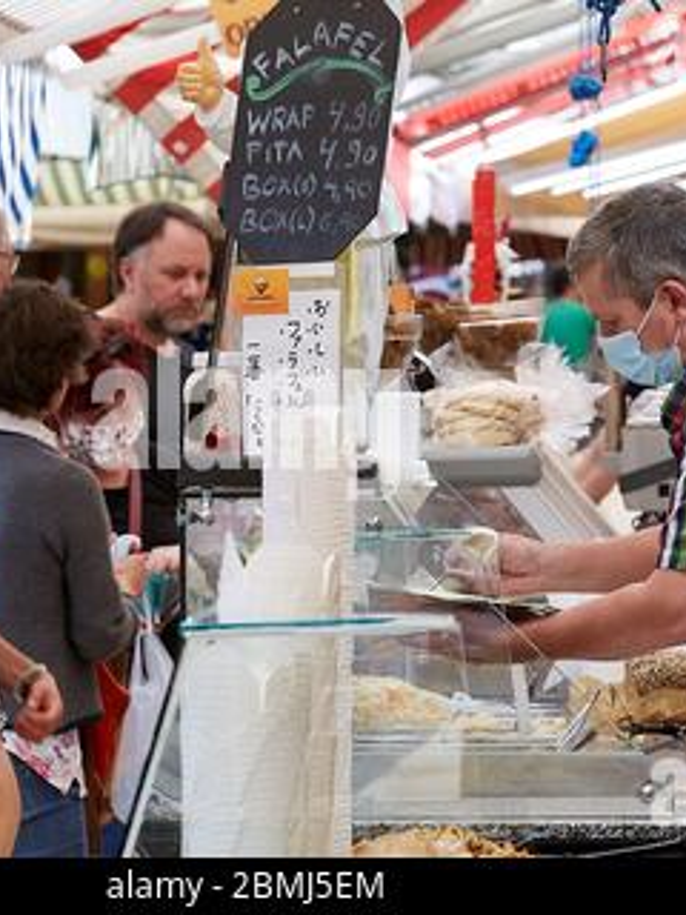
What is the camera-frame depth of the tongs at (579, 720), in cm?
416.2
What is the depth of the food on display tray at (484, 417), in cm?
511.7
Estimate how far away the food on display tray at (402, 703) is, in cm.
334.8
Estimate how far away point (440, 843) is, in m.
3.27
